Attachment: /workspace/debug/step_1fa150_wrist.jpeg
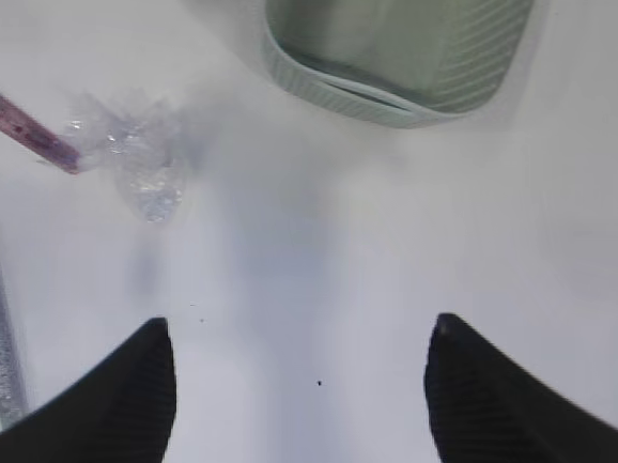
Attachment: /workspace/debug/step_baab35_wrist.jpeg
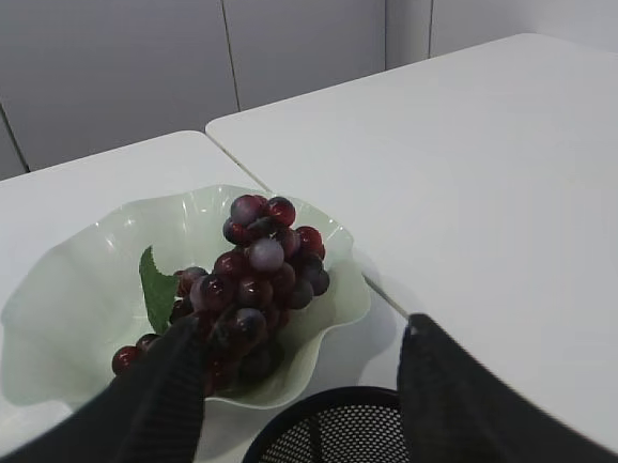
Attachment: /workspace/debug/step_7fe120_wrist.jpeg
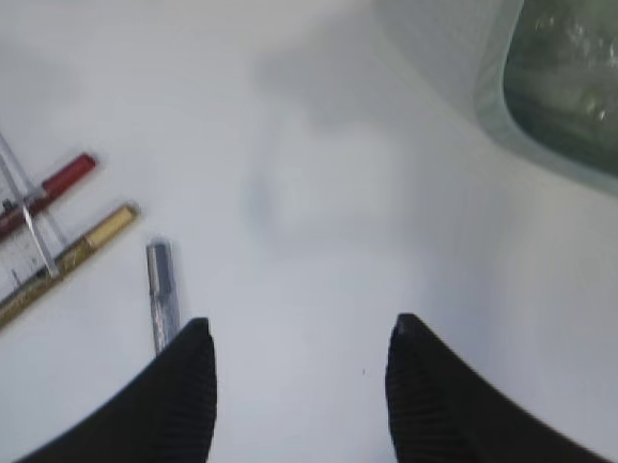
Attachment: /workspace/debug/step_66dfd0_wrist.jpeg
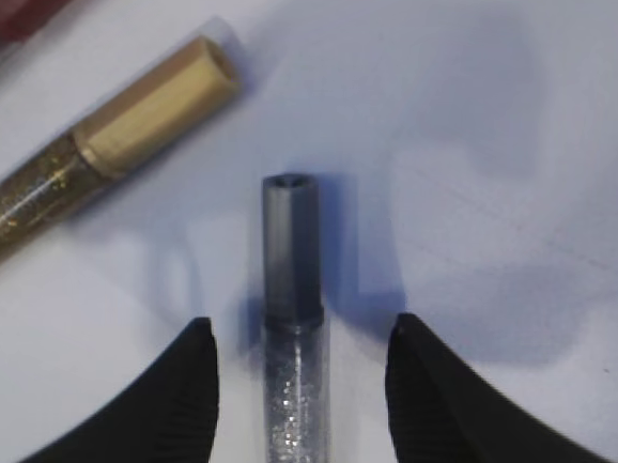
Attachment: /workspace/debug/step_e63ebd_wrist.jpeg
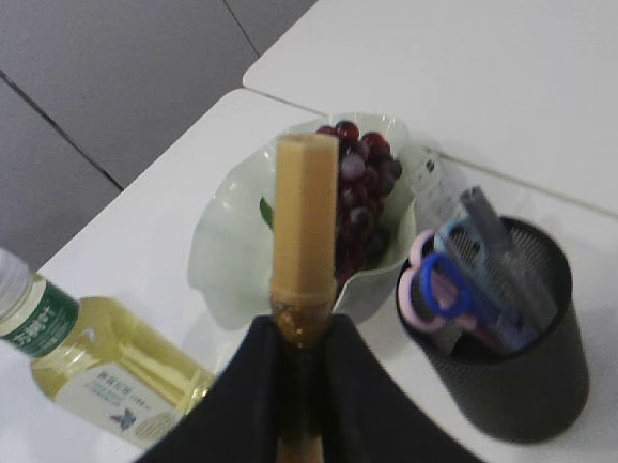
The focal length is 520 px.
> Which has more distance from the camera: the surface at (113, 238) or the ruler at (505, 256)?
The surface at (113, 238).
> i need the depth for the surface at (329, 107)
61.8 centimetres.
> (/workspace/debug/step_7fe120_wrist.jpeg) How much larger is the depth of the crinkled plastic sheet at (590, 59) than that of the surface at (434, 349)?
21.3 centimetres.
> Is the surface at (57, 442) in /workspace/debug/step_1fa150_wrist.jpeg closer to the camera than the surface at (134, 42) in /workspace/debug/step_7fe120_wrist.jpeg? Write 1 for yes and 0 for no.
1
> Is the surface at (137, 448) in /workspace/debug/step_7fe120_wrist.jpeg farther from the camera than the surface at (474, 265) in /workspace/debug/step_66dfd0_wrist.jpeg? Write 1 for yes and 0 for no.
0
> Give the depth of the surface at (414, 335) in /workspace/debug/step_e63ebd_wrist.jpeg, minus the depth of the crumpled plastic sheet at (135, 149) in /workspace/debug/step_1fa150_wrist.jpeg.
-8.8 centimetres.
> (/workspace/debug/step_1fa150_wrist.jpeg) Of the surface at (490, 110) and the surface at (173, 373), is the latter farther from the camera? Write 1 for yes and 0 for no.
0
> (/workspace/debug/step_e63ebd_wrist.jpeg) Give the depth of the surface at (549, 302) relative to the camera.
28.8 centimetres.
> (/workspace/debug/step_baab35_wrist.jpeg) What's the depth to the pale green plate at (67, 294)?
35.8 centimetres.
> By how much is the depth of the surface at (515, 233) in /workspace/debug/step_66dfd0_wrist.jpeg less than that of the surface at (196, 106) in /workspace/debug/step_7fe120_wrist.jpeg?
21.9 centimetres.
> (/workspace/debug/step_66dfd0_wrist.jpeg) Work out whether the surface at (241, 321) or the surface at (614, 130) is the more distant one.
The surface at (241, 321).
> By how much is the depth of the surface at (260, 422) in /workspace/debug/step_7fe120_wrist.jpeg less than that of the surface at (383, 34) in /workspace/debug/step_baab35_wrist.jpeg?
89.3 centimetres.
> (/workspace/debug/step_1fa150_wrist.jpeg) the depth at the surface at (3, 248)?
33.7 centimetres.
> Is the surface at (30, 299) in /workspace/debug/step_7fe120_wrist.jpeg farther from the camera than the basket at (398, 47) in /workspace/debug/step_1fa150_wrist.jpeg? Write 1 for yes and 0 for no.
0
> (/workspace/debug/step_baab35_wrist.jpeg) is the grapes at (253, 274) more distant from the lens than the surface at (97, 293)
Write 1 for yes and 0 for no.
0
